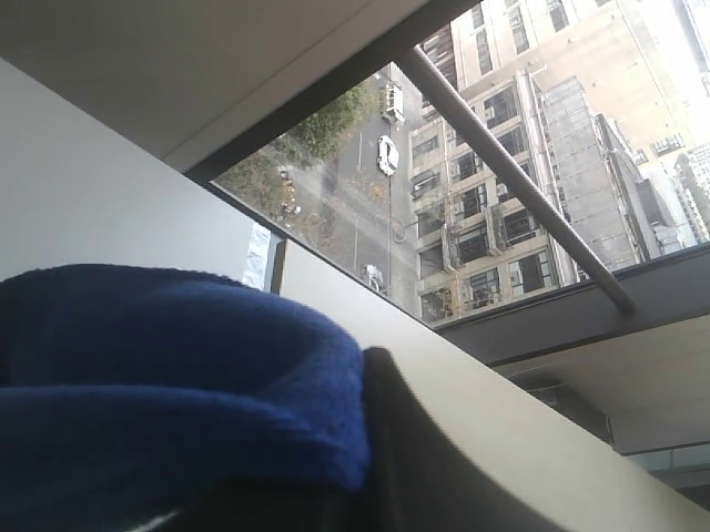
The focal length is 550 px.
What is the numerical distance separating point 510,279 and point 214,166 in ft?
6.972

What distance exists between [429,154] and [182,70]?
2493mm

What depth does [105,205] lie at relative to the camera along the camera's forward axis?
62.3 centimetres

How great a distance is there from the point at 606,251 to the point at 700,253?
1.996 feet

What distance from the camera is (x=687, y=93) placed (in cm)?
232.5

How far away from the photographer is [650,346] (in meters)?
1.918

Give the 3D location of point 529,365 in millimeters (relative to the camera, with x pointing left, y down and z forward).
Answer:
(-667, 467, 2087)

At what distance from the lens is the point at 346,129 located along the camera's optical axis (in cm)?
282.3

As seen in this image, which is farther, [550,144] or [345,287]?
[550,144]

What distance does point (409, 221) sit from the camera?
3004 millimetres

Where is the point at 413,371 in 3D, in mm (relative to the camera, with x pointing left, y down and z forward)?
(-108, 237, 1002)

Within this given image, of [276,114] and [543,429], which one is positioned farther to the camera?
[543,429]

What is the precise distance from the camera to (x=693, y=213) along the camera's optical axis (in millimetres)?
2234

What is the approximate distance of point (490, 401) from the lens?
3.928 ft

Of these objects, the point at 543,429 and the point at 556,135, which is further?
the point at 556,135

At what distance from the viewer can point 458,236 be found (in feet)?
10.436

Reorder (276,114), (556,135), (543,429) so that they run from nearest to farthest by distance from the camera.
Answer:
(276,114)
(543,429)
(556,135)

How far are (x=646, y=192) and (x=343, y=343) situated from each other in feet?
8.548

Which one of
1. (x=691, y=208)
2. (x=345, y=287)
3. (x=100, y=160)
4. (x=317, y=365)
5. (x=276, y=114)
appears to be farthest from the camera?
(x=691, y=208)

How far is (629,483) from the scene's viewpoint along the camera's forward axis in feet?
5.542

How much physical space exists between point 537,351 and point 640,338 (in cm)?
34.6

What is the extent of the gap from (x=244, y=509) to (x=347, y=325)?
2.774 feet

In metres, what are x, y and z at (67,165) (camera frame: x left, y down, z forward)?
(0.314, -0.084, 0.605)
